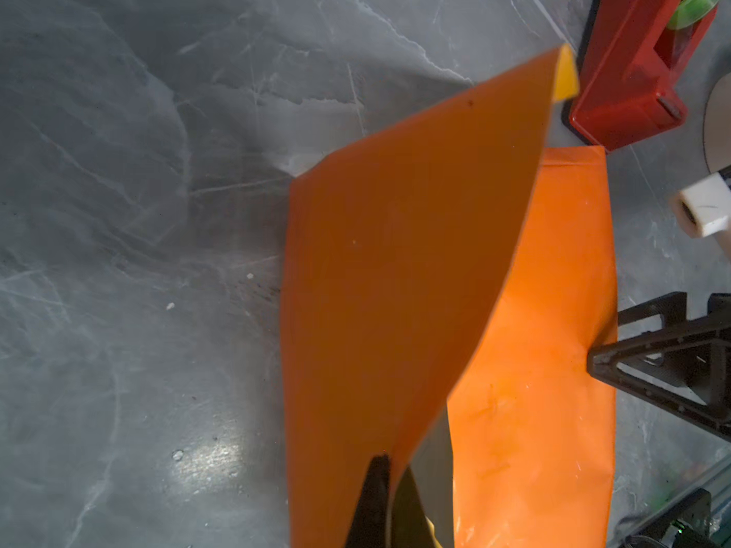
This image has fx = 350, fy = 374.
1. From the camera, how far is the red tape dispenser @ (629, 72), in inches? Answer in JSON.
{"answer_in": 9.4}
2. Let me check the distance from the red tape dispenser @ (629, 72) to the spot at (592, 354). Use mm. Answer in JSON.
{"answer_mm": 195}
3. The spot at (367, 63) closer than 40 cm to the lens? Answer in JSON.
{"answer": true}
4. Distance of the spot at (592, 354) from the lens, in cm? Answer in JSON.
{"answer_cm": 20.7}
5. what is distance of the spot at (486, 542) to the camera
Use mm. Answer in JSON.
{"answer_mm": 182}
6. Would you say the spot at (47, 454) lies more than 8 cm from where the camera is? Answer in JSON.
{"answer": true}
